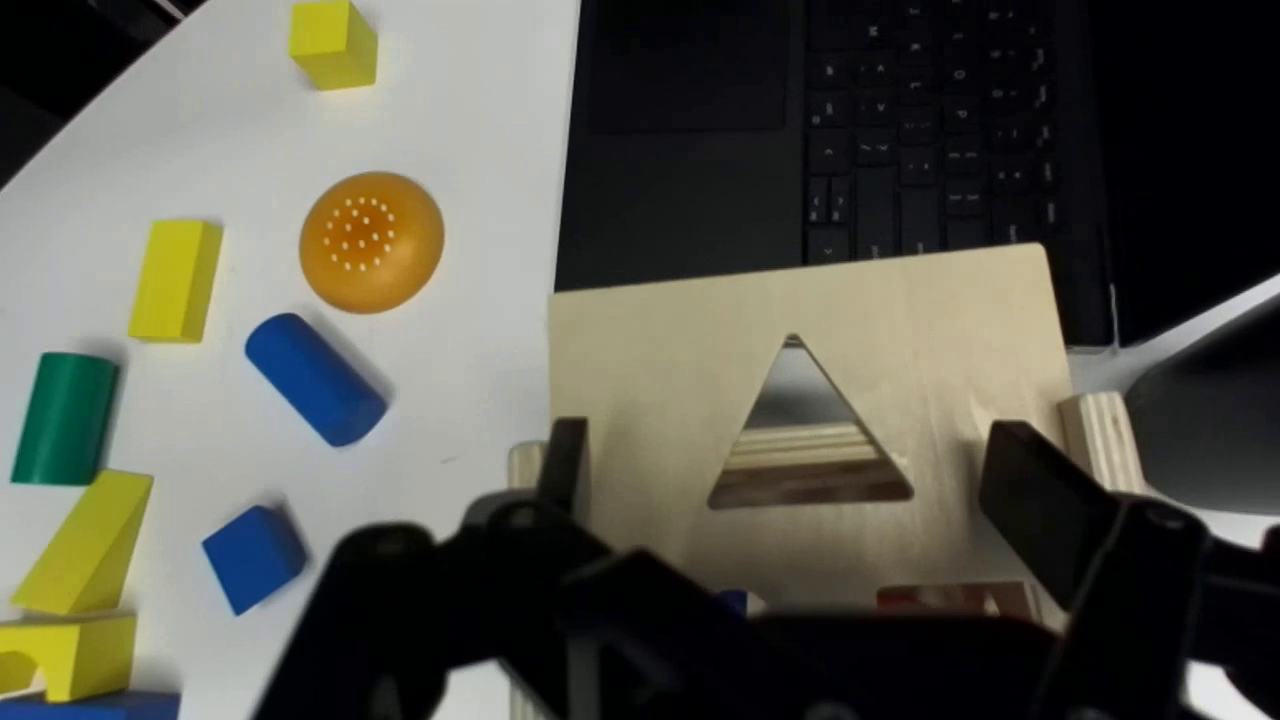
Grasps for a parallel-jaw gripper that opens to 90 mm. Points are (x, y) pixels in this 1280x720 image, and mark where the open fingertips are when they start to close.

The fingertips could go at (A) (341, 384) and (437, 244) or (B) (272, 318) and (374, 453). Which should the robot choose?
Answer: B

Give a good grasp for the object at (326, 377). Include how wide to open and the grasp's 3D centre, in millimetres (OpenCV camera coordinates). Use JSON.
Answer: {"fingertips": [[285, 421], [363, 339]], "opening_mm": 51, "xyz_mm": [-146, 8, 335]}

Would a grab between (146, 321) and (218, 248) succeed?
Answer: No

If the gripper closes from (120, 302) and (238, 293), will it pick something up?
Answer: Yes

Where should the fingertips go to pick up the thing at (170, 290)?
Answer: [[167, 364], [192, 209]]

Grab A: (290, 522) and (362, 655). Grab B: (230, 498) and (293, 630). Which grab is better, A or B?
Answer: B

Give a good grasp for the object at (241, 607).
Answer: [[218, 592], [314, 525]]

